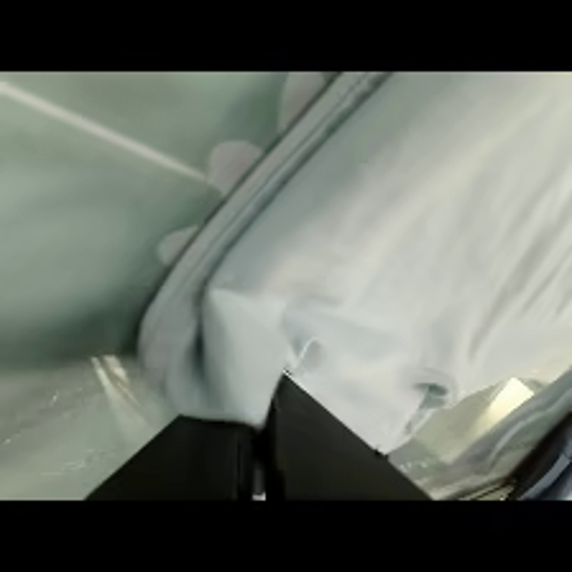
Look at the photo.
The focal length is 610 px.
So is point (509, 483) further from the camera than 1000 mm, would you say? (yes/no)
No.
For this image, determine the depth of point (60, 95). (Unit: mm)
The camera is 100 mm from point (60, 95).
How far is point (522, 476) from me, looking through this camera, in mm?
Roughly 765 mm from the viewpoint.
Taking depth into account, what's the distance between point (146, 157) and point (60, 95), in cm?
Approximately 2.1 cm.
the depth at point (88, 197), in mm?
Estimated at 114 mm.
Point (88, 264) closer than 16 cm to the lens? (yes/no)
Yes.
